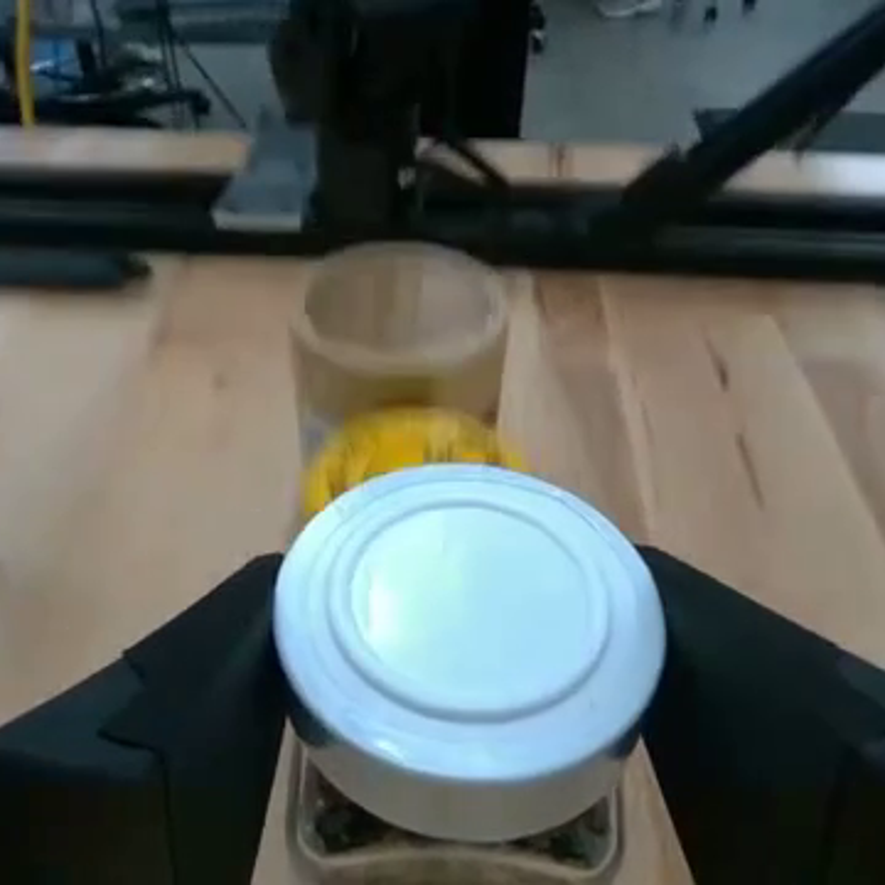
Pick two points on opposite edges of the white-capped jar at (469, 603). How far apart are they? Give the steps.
Real span ≈ 4.6 cm
Opposite edges: (469, 465), (469, 839)
Apparent span = 839 - 465 = 374 px
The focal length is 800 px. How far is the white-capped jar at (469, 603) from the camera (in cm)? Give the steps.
Depth = focal length × real span / apparent span = 800 × 4.6 / 374 = 9.8 cm
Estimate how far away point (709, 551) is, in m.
0.30
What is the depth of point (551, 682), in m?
0.09
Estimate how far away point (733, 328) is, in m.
0.42
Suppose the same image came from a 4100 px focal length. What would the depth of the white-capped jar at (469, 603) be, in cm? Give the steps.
Depth = focal length × real span / apparent span = 4100 × 4.6 / 374 = 50.4 cm
